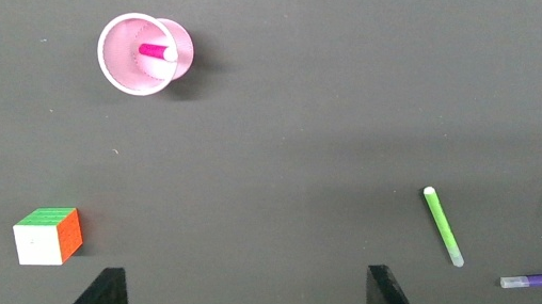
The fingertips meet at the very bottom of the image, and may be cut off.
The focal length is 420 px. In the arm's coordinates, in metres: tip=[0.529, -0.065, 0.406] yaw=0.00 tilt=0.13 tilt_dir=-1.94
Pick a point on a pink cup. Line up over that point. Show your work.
Pink cup: at (144, 51)
Spot straight below the gripper: (281, 118)
Gap right in the picture ≈ -0.160 m
Gap up in the picture ≈ 0.094 m
Picture right, in the arm's axes = (cos(yaw), sin(yaw)) = (cos(0.00), sin(0.00)) = (1.000, 0.000)
Picture up, in the arm's axes = (-sin(yaw), cos(yaw)) = (0.000, 1.000)
Move = gap right · picture right + gap up · picture up = -0.160 · (1.000, 0.000) + 0.094 · (0.000, 1.000) = (-0.160, 0.094) m
New position = tip + move = (0.529, -0.065) + (-0.160, 0.094) = (0.369, 0.029) m
Length of the move = √((-0.160)² + 0.094²) = 0.186 m
Lined up to begin with (within 0.02 m)? 0.186 ≥ 0.02, so no
